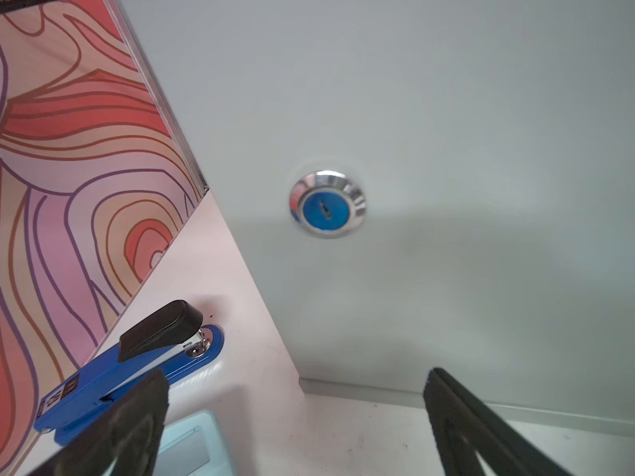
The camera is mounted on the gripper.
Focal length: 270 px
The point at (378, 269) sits 11.1 cm from the camera.
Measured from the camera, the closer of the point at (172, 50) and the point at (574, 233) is the point at (172, 50).
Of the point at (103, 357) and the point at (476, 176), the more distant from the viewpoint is the point at (103, 357).
